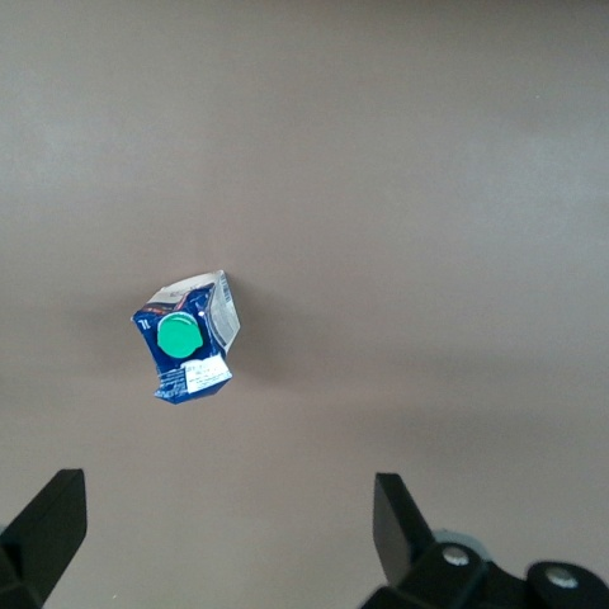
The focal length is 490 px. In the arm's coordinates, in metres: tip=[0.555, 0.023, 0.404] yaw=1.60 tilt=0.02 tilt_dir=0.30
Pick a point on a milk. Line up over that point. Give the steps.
Milk: at (183, 339)
Where the gripper would land: (252, 311)
Offset right in the picture ≈ -0.050 m
Offset up in the picture ≈ 0.007 m (measured in the arm's xy plane; from this camera angle, the point appears below the landing spot)
Picture right, in the arm's axes = (cos(yaw), sin(yaw)) = (cos(1.60), sin(1.60)) = (-0.029, 1.000)
Picture up, in the arm's axes = (-sin(yaw), cos(yaw)) = (-1.000, -0.029)
Move = offset right · picture right + offset up · picture up = -0.050 · (-0.029, 1.000) + 0.007 · (-1.000, -0.029) = (-0.006, -0.050) m
New position = tip + move = (0.555, 0.023) + (-0.006, -0.050) = (0.549, -0.027) m
Distance to move = √((-0.006)² + (-0.050)²) = 0.050 m
Lined up before the move (within 0.02 m)? 0.050 ≥ 0.02, so no
